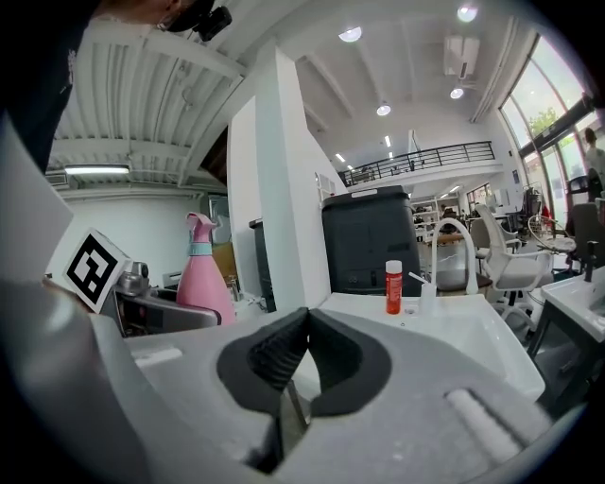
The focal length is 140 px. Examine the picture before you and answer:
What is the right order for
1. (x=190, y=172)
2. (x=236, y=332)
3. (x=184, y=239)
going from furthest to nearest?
(x=184, y=239) > (x=190, y=172) > (x=236, y=332)

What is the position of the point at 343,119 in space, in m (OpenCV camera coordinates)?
(1.456, -4.401, 4.226)

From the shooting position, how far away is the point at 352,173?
18.137 ft

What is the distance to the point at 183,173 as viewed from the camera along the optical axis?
2.230m

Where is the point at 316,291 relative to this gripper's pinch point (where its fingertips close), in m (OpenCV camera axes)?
(0.068, 0.204, 0.574)

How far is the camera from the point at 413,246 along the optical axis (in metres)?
0.664

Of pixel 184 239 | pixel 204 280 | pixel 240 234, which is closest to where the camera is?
pixel 204 280

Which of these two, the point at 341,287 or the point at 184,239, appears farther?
the point at 184,239

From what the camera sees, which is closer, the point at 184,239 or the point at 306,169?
the point at 306,169

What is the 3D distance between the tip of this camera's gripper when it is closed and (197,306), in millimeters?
121

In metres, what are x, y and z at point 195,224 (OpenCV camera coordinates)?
(-0.143, -0.020, 0.162)

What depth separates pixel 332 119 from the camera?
422.1cm

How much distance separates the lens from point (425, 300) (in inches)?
16.57

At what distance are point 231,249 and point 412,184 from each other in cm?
595.0

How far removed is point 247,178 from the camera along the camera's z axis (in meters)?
1.503

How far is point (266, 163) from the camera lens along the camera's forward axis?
66.9 cm

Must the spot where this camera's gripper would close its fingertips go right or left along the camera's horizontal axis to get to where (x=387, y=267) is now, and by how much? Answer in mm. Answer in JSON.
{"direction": "right", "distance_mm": 327}

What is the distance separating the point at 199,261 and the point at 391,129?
6691mm

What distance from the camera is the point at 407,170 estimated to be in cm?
449.3

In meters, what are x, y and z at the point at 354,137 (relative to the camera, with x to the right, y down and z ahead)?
(1.984, -4.044, 4.781)

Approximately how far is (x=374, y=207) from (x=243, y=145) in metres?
1.674

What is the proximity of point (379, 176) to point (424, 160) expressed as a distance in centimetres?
184.6

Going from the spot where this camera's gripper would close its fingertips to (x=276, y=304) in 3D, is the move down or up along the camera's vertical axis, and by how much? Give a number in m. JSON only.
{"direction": "down", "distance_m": 0.301}

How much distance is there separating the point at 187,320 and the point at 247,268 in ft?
4.551

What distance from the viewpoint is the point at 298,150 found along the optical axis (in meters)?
0.666

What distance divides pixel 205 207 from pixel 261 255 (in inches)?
62.35

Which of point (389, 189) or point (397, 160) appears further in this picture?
point (397, 160)
